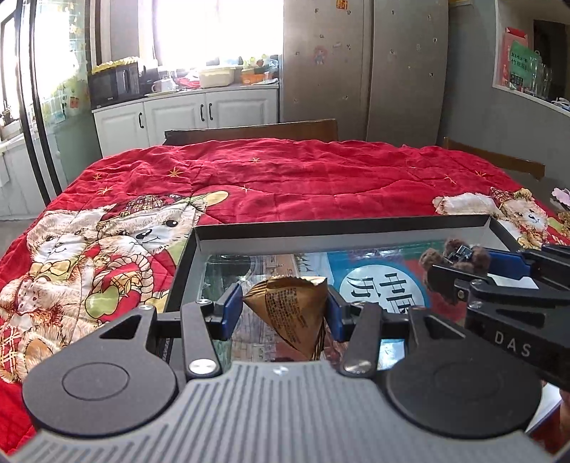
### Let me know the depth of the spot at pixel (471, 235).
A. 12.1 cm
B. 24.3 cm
B.

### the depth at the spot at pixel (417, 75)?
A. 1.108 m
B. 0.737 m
A.

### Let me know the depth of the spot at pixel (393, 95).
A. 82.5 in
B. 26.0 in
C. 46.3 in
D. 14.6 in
C.

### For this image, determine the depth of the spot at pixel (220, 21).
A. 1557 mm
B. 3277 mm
A.

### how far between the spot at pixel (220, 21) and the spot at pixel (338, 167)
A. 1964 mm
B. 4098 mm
A.

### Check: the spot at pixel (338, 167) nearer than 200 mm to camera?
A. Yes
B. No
B.

